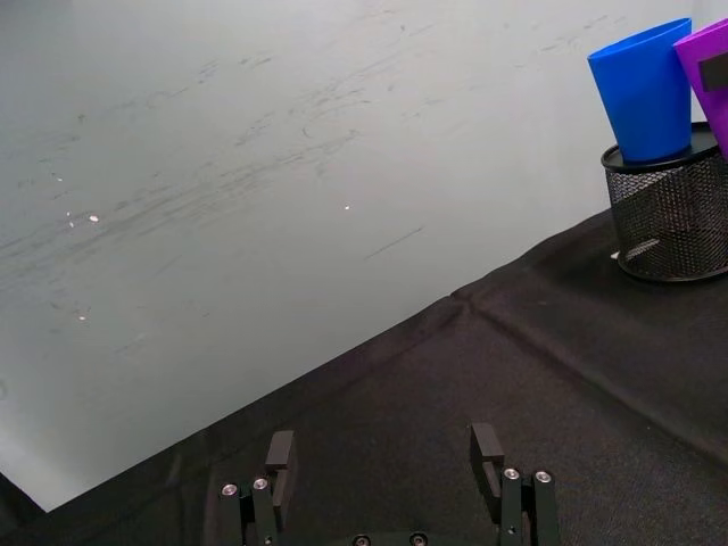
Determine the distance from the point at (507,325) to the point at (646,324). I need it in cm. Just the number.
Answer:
10
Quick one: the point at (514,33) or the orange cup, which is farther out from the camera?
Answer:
No orange cup in view
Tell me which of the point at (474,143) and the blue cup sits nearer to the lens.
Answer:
blue cup
